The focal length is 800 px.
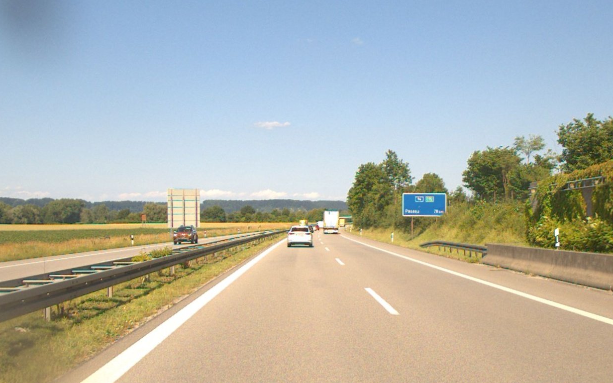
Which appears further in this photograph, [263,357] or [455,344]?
[455,344]

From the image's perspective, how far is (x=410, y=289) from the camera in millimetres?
19105

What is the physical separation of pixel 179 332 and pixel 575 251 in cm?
1592

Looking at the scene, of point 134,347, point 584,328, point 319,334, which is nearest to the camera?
point 134,347

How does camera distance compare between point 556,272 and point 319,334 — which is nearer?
point 319,334

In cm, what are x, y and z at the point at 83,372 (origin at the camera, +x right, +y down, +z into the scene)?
(-227, 175, 814)

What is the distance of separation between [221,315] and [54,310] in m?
2.72

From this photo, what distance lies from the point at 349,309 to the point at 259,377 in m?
6.46

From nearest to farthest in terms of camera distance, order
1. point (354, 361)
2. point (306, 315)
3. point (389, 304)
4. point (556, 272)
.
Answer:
point (354, 361), point (306, 315), point (389, 304), point (556, 272)

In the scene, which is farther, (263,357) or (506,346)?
(506,346)

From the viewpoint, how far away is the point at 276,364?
870 centimetres

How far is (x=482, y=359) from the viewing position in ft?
29.9

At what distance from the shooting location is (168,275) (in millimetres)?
21937

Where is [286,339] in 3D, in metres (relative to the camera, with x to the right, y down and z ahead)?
(-0.27, 1.88, 10.67)

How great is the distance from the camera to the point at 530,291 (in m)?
19.2

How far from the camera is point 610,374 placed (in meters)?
8.30

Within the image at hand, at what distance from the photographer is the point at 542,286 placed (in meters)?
21.2

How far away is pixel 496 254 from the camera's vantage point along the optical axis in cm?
3316

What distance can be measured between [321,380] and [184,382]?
4.38 feet

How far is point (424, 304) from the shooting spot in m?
15.5

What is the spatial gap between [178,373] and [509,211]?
1762 inches

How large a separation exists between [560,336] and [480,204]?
4968cm

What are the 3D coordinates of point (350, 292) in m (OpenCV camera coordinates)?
(1.00, 2.19, 18.17)
